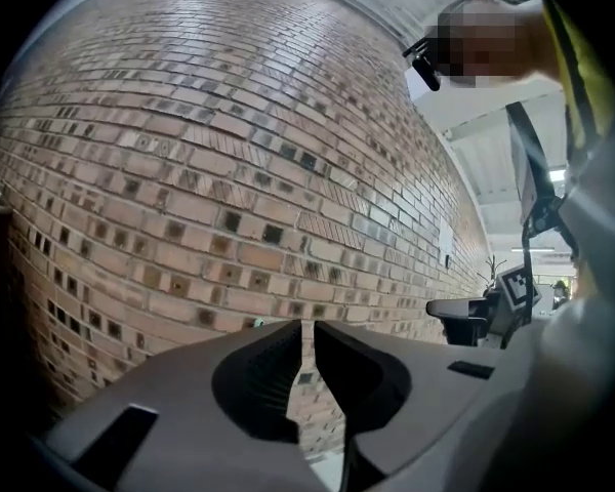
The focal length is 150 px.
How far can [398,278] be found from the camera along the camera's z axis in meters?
0.606

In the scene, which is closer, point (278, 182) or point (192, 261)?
point (192, 261)

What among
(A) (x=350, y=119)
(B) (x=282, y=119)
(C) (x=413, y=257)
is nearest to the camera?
(B) (x=282, y=119)

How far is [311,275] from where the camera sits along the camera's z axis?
42.9 cm

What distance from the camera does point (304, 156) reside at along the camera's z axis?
1.367 feet

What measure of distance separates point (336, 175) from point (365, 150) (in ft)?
0.678

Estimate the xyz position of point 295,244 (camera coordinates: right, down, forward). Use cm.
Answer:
(-3.1, -0.4, 40.9)

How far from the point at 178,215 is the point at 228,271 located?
0.566 ft

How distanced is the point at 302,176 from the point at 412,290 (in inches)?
28.48

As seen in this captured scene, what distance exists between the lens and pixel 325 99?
1.471 ft

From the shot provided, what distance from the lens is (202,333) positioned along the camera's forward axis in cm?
30.9

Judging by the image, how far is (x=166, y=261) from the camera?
279 mm

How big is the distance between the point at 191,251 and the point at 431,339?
1.447 meters

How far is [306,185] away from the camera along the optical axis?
0.420 m

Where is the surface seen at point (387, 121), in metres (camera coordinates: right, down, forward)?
(0.410, -0.636, 0.604)

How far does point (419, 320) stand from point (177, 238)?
3.699 feet

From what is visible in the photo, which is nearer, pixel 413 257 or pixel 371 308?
pixel 371 308

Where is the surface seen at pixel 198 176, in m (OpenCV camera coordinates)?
(-0.258, -0.162, 0.303)

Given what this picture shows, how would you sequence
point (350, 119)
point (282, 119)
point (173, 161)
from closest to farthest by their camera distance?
point (173, 161) < point (282, 119) < point (350, 119)

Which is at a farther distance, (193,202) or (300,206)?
(300,206)

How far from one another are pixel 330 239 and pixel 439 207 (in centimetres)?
91.1

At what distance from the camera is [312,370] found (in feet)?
1.434

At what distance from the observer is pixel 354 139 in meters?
0.499
